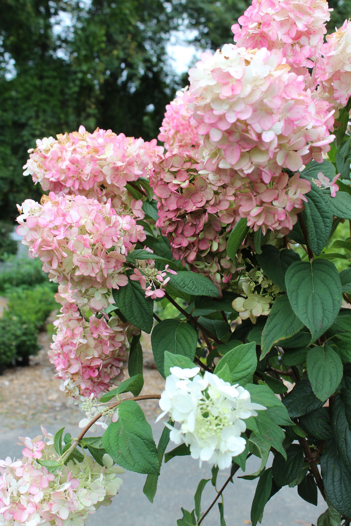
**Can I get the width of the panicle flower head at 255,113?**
about 15cm

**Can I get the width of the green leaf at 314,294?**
about 5cm

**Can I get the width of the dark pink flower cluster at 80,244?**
about 15cm

